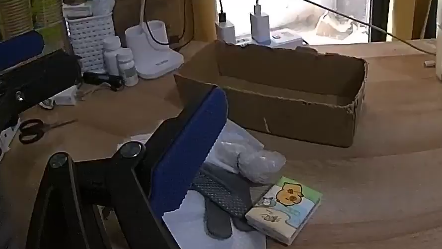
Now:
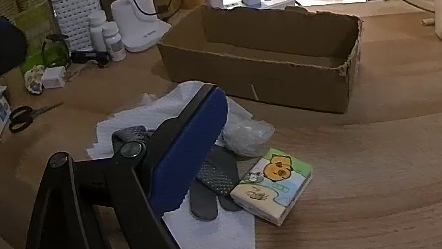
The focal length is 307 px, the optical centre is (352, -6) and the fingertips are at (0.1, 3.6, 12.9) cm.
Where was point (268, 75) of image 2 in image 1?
[280, 111]
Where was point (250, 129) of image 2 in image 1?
[264, 159]
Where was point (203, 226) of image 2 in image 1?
[218, 244]
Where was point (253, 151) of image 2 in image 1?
[266, 178]
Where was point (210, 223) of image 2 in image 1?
[225, 241]
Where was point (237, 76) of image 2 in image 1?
[250, 110]
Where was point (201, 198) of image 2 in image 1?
[217, 219]
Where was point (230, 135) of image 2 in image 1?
[246, 164]
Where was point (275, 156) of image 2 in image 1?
[287, 183]
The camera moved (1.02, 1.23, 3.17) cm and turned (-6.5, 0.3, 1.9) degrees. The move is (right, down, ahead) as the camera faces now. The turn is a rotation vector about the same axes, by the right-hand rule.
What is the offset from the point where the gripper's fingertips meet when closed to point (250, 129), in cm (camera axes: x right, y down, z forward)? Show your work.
Match in image 1: (264, 159)
Lens distortion: large, but it has little effect on this depth
Corrected for the turn = (264, 159) rotated by (6.5, -0.3, -1.9) degrees = (272, 119)
Shift in x = 272 - 250 = 22 px
Pixels from centre = 272 - 352 = -80 px
Depth = (focal length * move right - pixels from centre * move ahead) / shift = (307 * 1.02 - (-80) * 3.17) / 22 = (313.14 - (-253.6)) / 22 = 566.74 / 22 = 25.8 cm
Right of the camera ≈ -9.7 cm
Down from the camera ≈ 12.7 cm
From the fingertips = (right, down, depth) - fingertips = (-9.7, 12.7, 25.8) - (0.1, 3.6, 12.9) = (-9.8, 9.1, 12.9) cm
Between the fingers? no
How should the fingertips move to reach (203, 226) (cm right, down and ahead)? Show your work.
Match in image 1: (218, 244)
Lens distortion: too large to triangulate
Estimated depth ≈ 17.5 cm
Right of the camera ≈ -12.3 cm
Down from the camera ≈ 19.0 cm
From the fingertips = (right, down, depth) - fingertips = (-12.3, 19.0, 17.5) - (0.1, 3.6, 12.9) = (-12.4, 15.4, 4.6) cm
Between the fingers? no
